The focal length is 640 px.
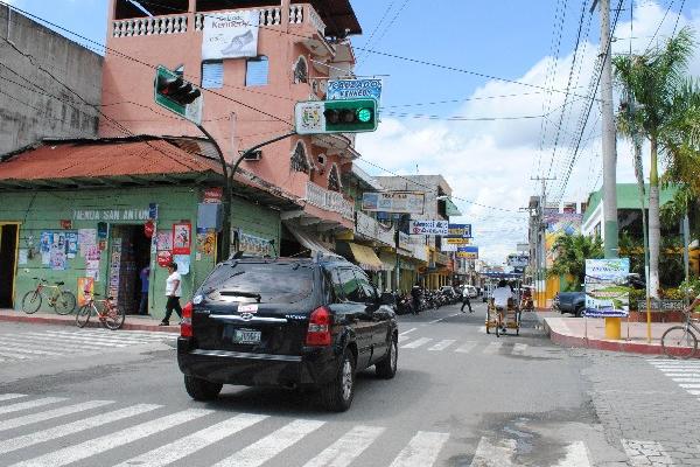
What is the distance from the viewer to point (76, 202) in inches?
833

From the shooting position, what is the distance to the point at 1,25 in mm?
22703

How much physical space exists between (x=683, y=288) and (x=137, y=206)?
59.8ft

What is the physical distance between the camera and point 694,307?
13047 mm

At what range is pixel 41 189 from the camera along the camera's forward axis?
21.5 metres

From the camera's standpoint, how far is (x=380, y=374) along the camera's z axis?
9.99 meters

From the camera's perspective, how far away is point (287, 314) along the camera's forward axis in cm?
702

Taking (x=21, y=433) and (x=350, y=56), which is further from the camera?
(x=350, y=56)

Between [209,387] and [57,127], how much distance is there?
20965 millimetres

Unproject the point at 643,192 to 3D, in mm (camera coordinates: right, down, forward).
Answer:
(11252, -1588, 24719)

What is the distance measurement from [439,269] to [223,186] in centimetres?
5672

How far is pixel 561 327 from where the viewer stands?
21.2 metres

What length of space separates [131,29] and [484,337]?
20.1 m

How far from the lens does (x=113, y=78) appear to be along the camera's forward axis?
28.1 metres

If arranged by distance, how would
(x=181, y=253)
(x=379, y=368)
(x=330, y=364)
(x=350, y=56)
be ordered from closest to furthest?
(x=330, y=364)
(x=379, y=368)
(x=181, y=253)
(x=350, y=56)

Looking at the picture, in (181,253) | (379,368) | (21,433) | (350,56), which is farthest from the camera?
(350,56)

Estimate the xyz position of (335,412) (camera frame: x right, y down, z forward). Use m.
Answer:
(-0.17, 2.03, 7.31)

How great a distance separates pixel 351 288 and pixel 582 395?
3.63m

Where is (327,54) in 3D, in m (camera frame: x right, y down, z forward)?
(-1.00, -7.87, 28.31)

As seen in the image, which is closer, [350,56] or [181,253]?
[181,253]

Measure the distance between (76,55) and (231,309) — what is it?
2319 cm

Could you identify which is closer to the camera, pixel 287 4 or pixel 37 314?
pixel 37 314

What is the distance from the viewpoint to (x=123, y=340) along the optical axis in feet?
48.9
